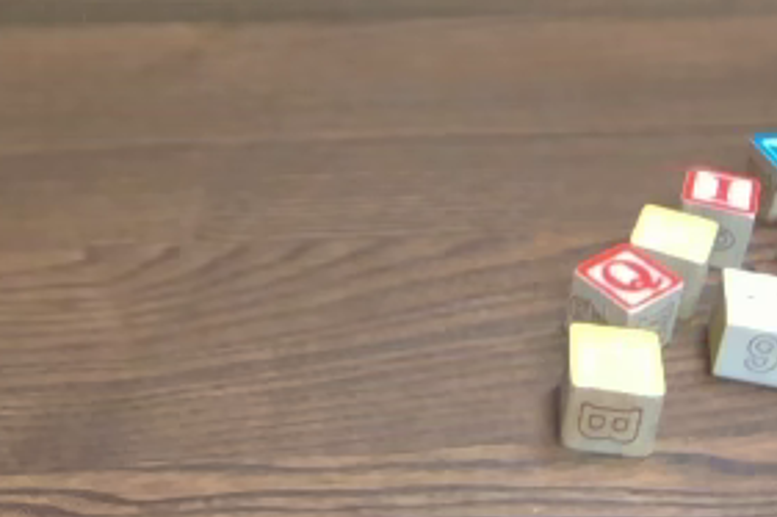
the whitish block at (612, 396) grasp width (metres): 0.03
